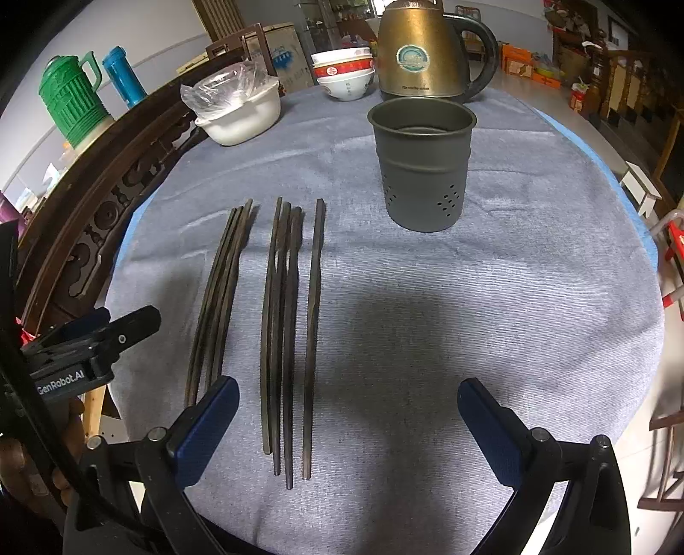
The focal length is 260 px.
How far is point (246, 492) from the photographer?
15.1cm

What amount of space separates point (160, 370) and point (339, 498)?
21.4 cm

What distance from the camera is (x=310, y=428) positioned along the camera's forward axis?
16.7 cm

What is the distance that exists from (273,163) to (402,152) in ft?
0.831

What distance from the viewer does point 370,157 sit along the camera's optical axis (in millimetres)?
292

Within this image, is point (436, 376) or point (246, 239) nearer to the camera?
point (436, 376)

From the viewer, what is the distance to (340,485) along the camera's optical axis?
0.145 metres

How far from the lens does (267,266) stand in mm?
238

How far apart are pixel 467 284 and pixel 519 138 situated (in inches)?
11.40

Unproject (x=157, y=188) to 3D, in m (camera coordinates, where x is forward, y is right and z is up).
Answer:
(0.447, -0.432, 0.259)

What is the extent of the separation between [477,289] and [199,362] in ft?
0.812

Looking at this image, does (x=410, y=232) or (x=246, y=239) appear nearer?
(x=410, y=232)

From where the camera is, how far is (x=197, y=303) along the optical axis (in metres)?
0.244

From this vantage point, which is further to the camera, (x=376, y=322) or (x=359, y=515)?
(x=376, y=322)

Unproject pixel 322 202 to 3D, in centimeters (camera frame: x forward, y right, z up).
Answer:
(25.9, -2.5, 10.3)

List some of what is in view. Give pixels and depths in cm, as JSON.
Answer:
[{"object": "grey perforated metal holder", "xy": [421, 167], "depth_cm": 15.9}, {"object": "cloth", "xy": [535, 278], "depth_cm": 17.9}]

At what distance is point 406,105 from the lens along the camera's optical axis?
0.172m

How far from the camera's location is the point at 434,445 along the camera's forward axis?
0.479 feet
